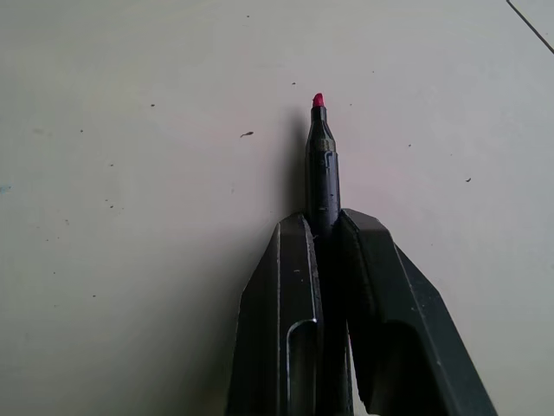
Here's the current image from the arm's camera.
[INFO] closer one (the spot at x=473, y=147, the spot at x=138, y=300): The spot at x=138, y=300.
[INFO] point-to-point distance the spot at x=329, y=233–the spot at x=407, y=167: 0.044 m.
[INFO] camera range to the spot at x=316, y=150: 0.098 m.
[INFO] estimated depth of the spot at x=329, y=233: 0.090 m.
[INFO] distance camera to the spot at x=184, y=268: 0.091 m.
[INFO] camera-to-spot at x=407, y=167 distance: 0.115 m.
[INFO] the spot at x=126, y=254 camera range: 0.091 m.
